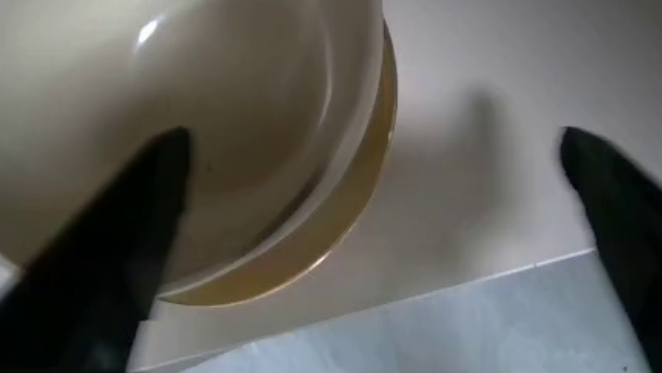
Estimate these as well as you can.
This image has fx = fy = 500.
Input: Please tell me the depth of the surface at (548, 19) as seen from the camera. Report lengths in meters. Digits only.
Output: 0.171
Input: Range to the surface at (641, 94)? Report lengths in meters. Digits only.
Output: 0.156
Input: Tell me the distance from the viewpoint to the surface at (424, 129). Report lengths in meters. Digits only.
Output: 0.180
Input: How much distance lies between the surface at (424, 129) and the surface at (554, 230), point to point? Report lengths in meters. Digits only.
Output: 0.055
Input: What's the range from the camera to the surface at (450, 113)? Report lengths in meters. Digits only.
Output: 0.177
